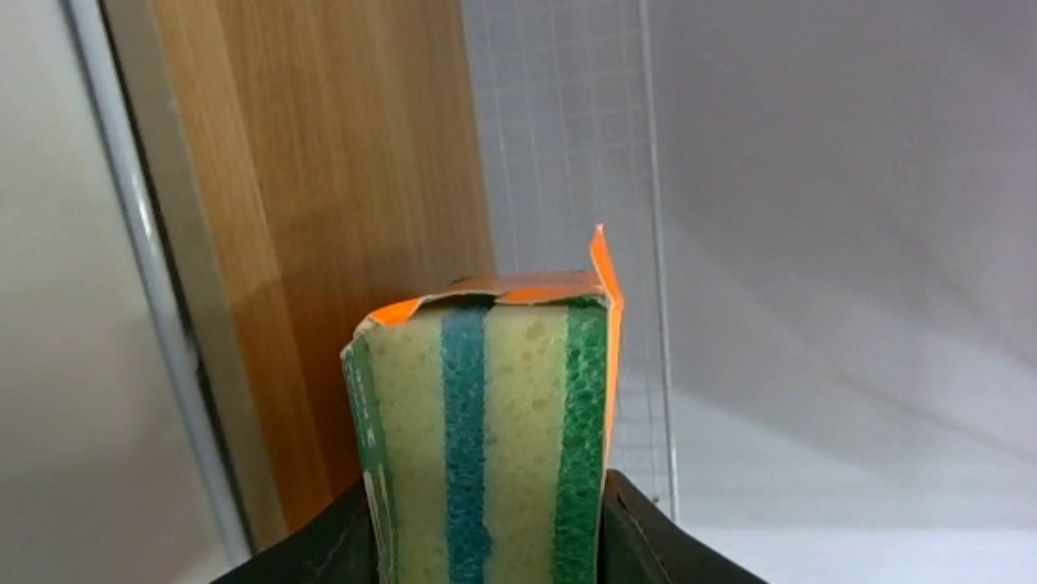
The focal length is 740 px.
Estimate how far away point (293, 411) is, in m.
0.15
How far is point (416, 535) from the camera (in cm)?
12.5
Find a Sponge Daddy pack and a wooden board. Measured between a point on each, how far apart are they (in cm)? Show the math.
Sponge Daddy pack: pixel (480, 382), depth ≈ 11.6 cm
Wooden board: pixel (316, 53), depth ≈ 16.9 cm
Gap across the image ≈ 8.6 cm
Depth gap = 16.9 − 11.6 = 5.3 cm
Straight-line distance = √(gap across the image² + depth gap²) = √(8.6² + 5.3²) = 10.1 cm
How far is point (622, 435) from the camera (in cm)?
38.3
